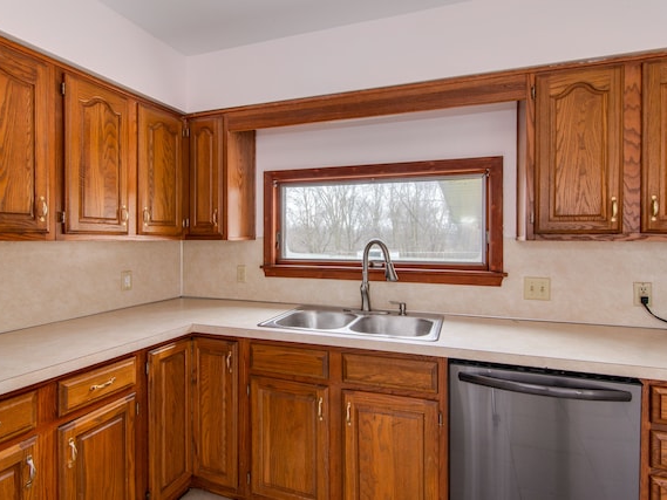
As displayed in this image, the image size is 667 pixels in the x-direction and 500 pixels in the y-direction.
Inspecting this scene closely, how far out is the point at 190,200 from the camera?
240 cm

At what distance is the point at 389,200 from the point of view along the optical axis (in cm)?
242

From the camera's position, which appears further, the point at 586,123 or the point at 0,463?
the point at 586,123

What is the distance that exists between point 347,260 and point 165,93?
1452 millimetres

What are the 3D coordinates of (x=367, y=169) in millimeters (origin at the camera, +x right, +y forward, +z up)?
(200, 2380, 480)

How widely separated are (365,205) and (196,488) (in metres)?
1.83

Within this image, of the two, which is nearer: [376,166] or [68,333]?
[68,333]

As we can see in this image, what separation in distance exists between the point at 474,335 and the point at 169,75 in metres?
2.18

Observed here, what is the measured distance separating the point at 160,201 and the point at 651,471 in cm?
245

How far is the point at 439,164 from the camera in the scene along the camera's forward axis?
2236mm

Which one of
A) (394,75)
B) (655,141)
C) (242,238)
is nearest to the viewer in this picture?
(655,141)

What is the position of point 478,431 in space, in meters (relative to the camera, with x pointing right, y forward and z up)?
(0.57, 1.59, -0.71)

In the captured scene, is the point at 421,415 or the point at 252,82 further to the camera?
the point at 252,82

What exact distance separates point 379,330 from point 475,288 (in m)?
0.57

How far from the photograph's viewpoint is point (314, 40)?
7.18ft

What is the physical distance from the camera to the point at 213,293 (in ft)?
9.00

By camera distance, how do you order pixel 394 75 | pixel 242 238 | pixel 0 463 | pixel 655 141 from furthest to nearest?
1. pixel 242 238
2. pixel 394 75
3. pixel 655 141
4. pixel 0 463

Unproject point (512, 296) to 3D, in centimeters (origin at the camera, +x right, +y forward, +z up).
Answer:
(94, 213, -25)

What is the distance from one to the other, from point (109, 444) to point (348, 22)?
226 cm

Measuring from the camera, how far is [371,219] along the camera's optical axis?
2.47 meters

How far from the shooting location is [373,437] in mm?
1733

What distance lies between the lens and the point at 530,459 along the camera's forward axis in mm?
1520

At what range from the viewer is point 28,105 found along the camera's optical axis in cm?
156
